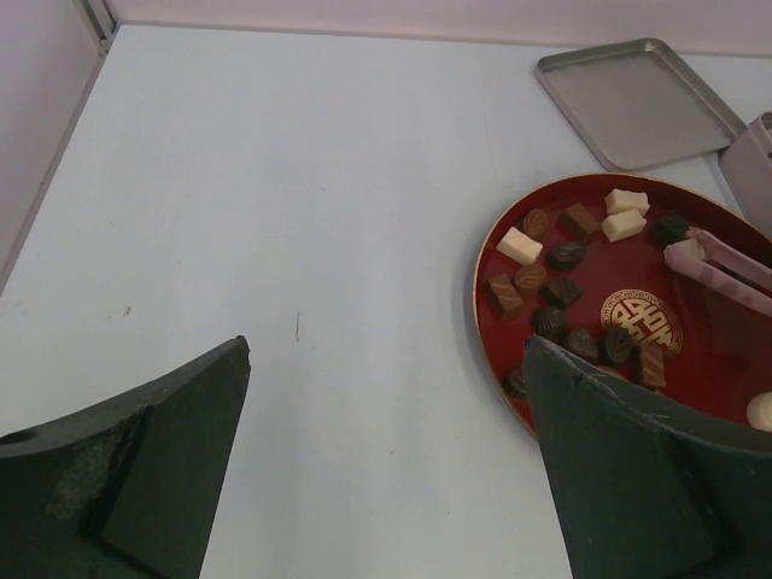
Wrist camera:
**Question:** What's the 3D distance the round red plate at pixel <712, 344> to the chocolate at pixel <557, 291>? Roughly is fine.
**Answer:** 0.14 metres.

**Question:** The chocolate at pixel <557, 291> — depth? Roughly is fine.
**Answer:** 0.39 metres.

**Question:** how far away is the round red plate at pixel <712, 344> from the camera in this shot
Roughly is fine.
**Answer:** 0.40 metres.

